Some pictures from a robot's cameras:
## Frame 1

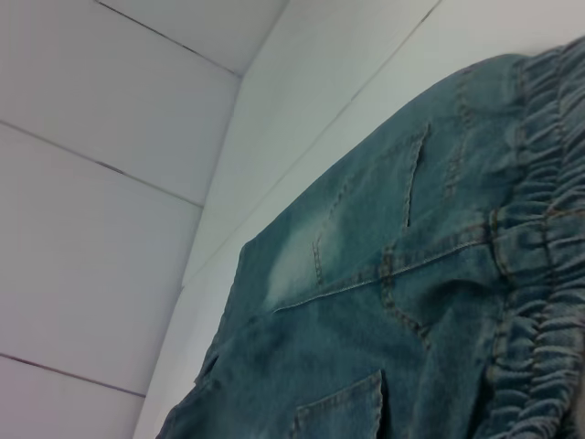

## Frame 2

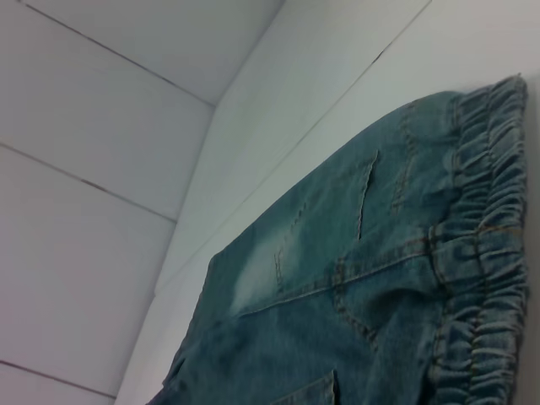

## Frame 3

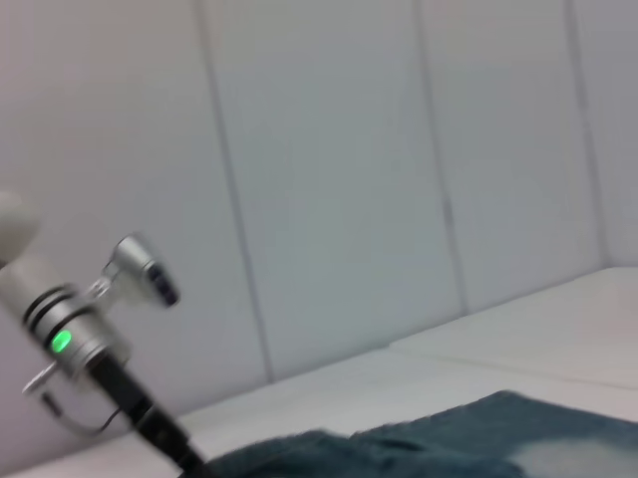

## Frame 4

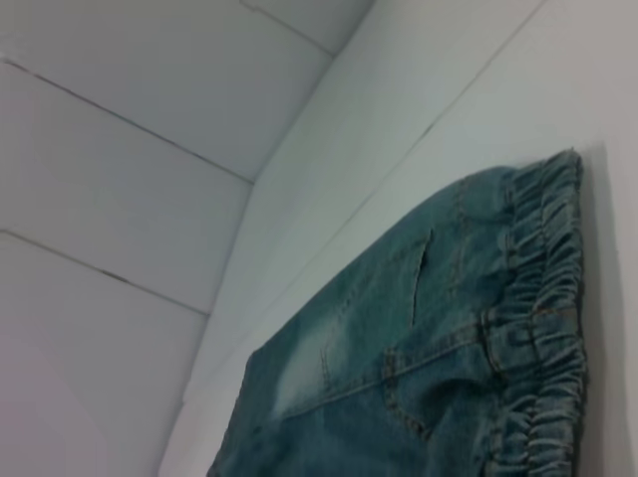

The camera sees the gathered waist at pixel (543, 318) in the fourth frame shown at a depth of 275 millimetres.
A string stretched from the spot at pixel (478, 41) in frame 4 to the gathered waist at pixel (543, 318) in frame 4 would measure 355 millimetres.
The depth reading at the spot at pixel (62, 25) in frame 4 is 1179 millimetres.
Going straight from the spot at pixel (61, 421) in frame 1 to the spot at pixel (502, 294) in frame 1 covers 824 millimetres.
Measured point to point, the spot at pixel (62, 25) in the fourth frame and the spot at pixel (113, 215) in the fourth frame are 382 millimetres apart.
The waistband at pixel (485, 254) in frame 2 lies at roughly 247 millimetres from the camera.
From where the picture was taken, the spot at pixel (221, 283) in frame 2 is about 624 millimetres away.
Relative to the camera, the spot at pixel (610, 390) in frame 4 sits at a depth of 248 millimetres.
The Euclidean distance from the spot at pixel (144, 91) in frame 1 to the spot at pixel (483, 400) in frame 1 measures 1073 millimetres.
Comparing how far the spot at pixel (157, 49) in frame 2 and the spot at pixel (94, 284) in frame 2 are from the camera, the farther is the spot at pixel (157, 49) in frame 2.
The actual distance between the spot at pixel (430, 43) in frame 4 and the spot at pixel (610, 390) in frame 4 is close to 516 millimetres.
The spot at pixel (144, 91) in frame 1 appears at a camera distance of 1174 millimetres.
